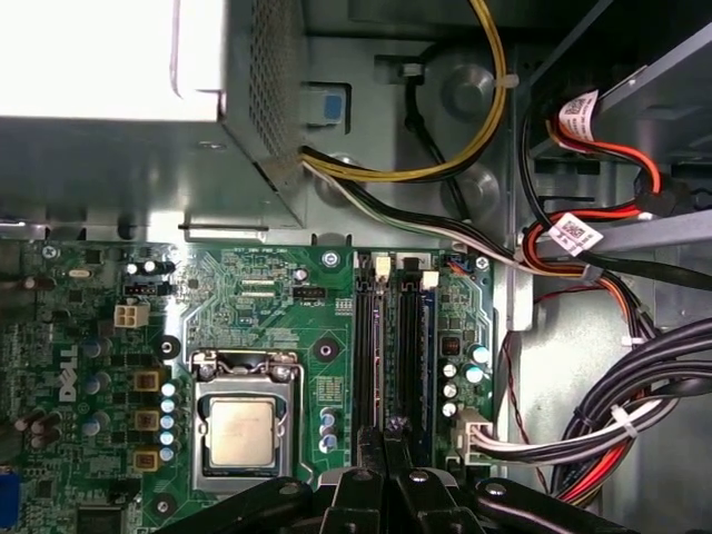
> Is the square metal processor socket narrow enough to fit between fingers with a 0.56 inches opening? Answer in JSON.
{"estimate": false}
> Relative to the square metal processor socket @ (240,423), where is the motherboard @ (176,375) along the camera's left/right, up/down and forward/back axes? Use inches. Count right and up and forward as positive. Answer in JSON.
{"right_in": -1.2, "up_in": 0.8, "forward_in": 0.1}
